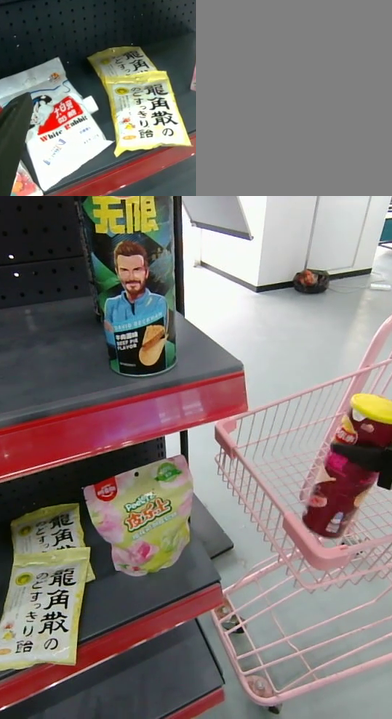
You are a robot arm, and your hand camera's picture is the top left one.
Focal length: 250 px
* **camera range to the white candy bag at <59, 129>:** 41.4 centimetres.
* **farther from viewpoint the spot at <92, 168> vs the spot at <47, 69>:** The spot at <47, 69>.
* **the yellow candy bags at <147, 113> z-depth:** 44.6 centimetres.
* **dist the yellow candy bags at <147, 113> to the white candy bag at <59, 129>:** 15.7 centimetres.
* **depth to the spot at <140, 111>:** 45.0 centimetres.
* **camera depth of the spot at <155, 55>:** 60.9 centimetres.
* **further back: the spot at <94, 152> or the spot at <105, 100>:** The spot at <105, 100>.
* **camera range to the spot at <108, 104>:** 49.3 centimetres.
